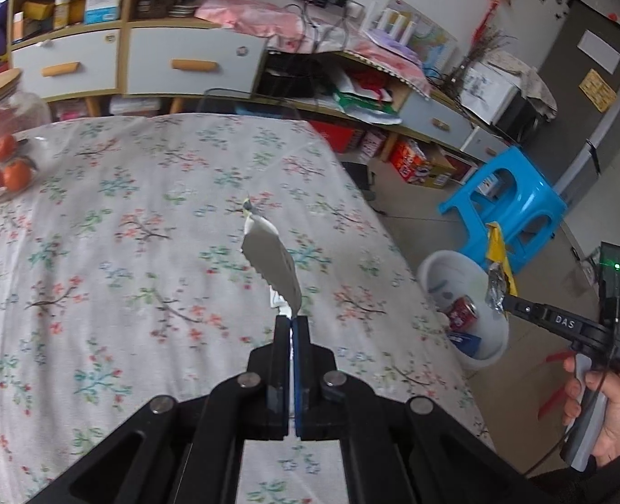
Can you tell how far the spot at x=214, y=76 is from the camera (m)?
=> 0.616 m
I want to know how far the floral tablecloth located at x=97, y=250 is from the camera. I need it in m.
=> 0.192 m
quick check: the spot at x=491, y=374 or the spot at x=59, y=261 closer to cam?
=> The spot at x=59, y=261
